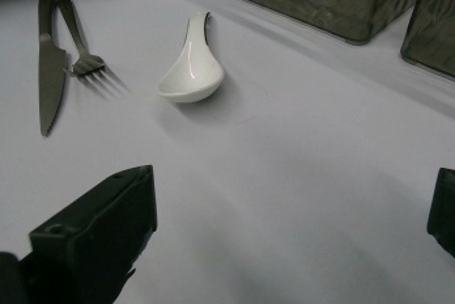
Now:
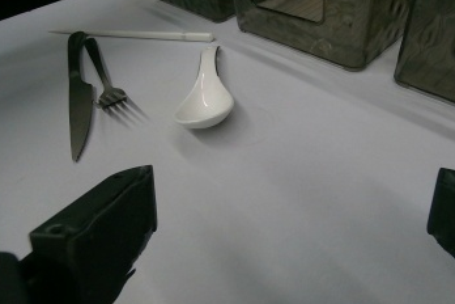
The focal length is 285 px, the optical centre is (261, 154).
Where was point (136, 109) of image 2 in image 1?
[115, 79]
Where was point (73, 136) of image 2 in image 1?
[43, 109]
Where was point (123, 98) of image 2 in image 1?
[101, 67]
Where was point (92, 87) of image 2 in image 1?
[66, 53]
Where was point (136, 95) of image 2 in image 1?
[115, 62]
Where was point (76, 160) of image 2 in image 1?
[46, 135]
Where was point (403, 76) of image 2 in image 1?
[410, 52]
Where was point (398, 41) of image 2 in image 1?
[406, 12]
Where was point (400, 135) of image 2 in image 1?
[406, 116]
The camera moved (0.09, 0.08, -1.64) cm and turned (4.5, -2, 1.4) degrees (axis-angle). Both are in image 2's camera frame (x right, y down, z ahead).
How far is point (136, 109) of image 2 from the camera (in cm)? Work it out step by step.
Match in image 1: (115, 79)
Lens distortion: small
Without the rotation = (115, 79) rotated by (-4.5, 2, -1.4) degrees = (128, 107)
Parallax in x = 128 - 136 = -8 px, too small to triangulate
Depth by eye ~ 23.1 cm
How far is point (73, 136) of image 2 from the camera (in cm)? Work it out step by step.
Match in image 1: (43, 109)
Lens distortion: small
Without the rotation = (43, 109) rotated by (-4.5, 2, -1.4) degrees = (59, 138)
Parallax in x = 59 - 73 = -14 px
Pixels from centre = 59 - 261 = -202 px
Depth = (focal length * move right - pixels from centre * move ahead) / parallax = (285 * 0.09 - (-202) * (-1.64)) / (-14) = (25.65 - 331.28) / (-14) = -305.63 / (-14) = 21.8 cm
